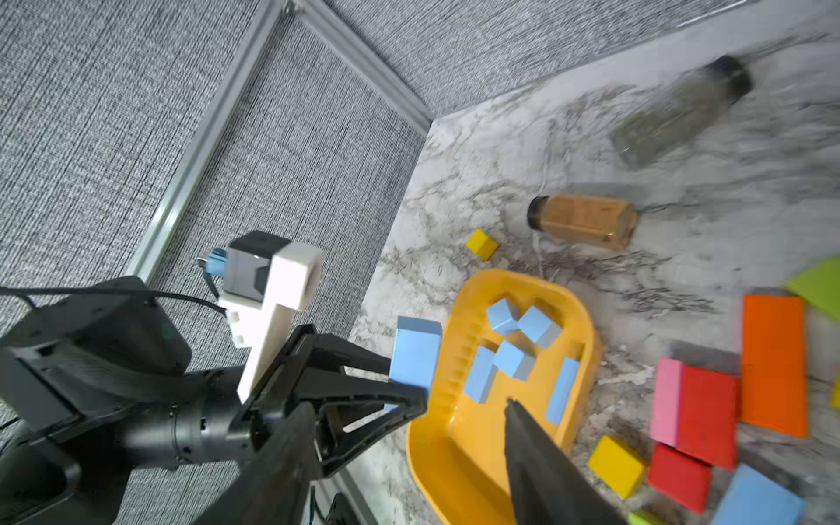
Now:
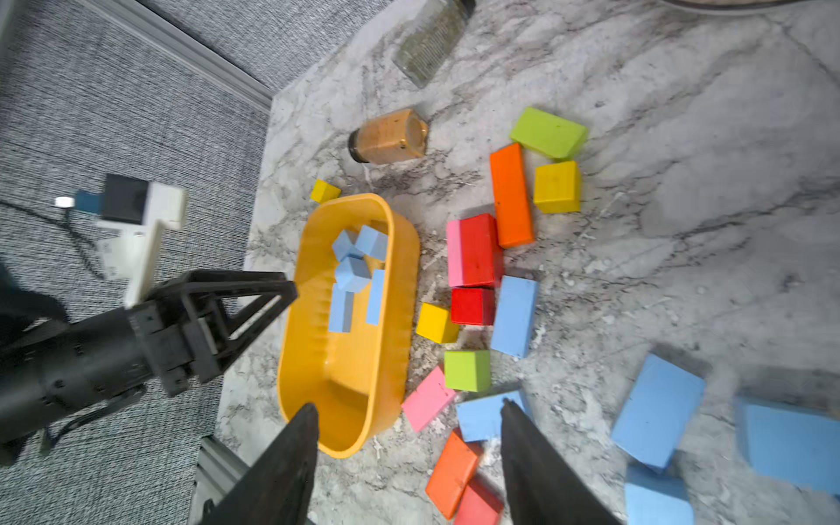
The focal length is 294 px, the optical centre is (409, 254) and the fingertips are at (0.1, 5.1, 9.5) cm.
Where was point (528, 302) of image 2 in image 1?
[784, 522]
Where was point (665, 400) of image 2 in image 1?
out of view
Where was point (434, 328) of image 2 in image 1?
[615, 474]
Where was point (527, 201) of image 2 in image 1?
[802, 380]
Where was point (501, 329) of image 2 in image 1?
out of view
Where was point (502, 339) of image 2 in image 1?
out of view
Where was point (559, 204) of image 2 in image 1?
out of view
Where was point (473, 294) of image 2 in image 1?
[690, 467]
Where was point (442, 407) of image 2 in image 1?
out of view
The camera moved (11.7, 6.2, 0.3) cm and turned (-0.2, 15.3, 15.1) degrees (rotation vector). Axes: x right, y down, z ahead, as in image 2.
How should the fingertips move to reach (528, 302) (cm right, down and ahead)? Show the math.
Match in image 1: (784, 522)
Lens distortion: small
With the camera's turn undone = (784, 522) rotated by (0.2, -15.3, -15.1) degrees = (665, 383)
Parallax in x = 665 - 528 = 137 px
Pixels from centre = 665 - 409 = 256 px
Depth = (focal length · move right - pixels from centre · move ahead) / parallax = (294 · 11.7 - 256 · 0.3) / 137 = (3439.8 - 76.8) / 137 = 3363 / 137 = 24.5 cm
Right of the camera ≈ 10.0 cm
Down from the camera ≈ 3.7 cm
From the fingertips = (right, down, depth) - fingertips = (10.0, 3.7, 24.5) - (0.1, 5.1, 9.5) = (9.9, -1.4, 15.0) cm
If I closed now, would that point be between the fingertips? no
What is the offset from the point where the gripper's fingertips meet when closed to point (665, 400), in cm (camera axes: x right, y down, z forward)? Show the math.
Match in image 1: out of view, so can't triangulate
Depth ≈ 18.4 cm
Right of the camera ≈ 16.1 cm
Down from the camera ≈ 8.5 cm
From the fingertips = (right, down, depth) - fingertips = (16.1, 8.5, 18.4) - (0.1, 5.1, 9.5) = (16.0, 3.4, 8.9) cm
If I closed now, would that point be between the fingertips? no
